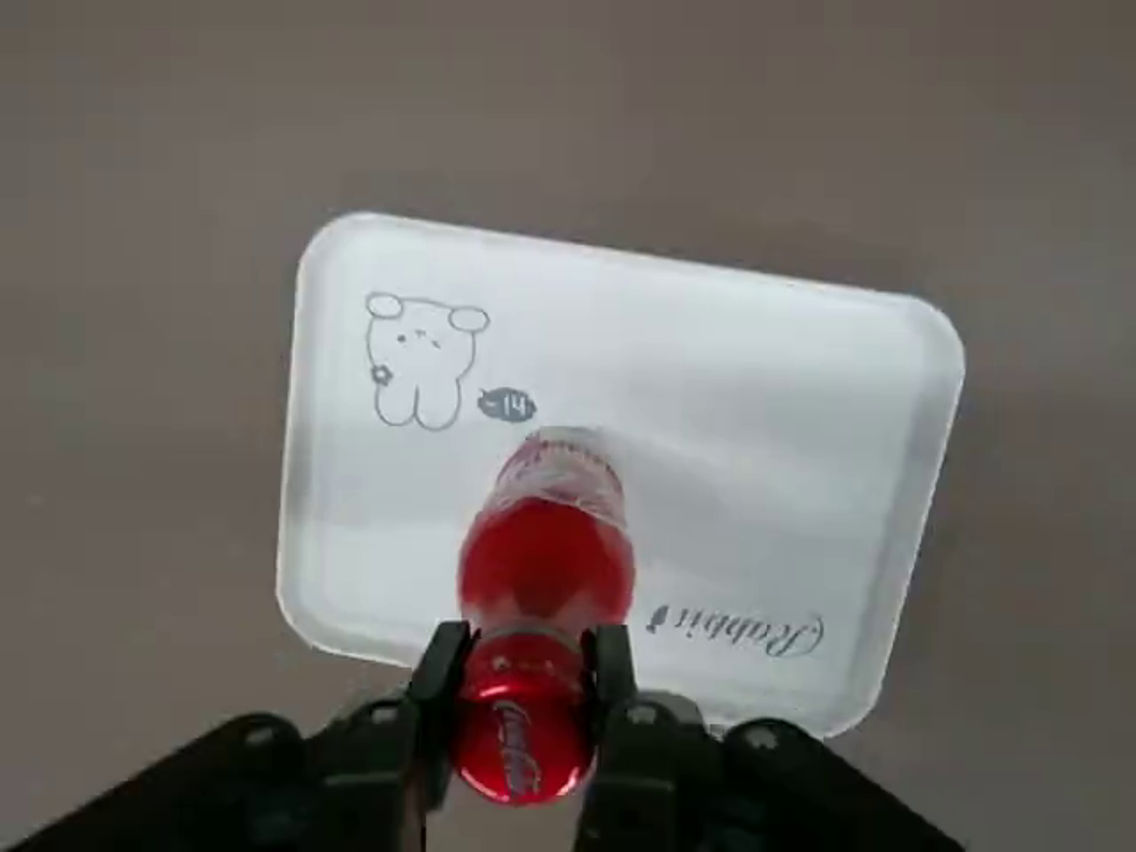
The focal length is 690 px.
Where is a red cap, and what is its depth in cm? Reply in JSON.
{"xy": [522, 744], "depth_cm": 12.5}
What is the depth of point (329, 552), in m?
0.35
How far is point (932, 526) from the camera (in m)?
0.33
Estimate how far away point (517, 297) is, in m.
0.32
